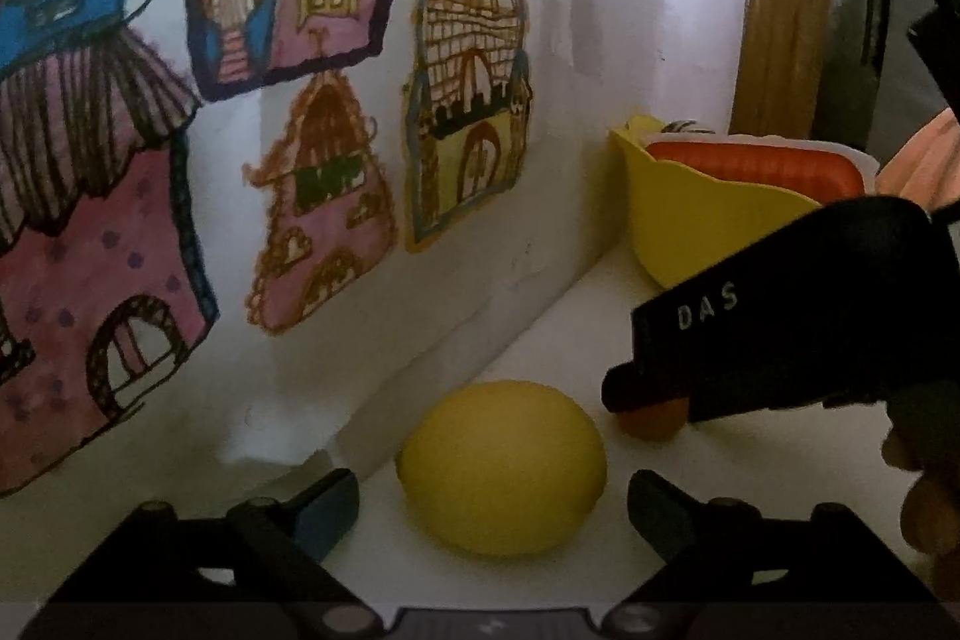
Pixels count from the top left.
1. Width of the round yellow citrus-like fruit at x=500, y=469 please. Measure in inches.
My estimate is 2.2 inches.
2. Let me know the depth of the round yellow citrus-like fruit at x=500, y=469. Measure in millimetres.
Estimated at 128 millimetres.
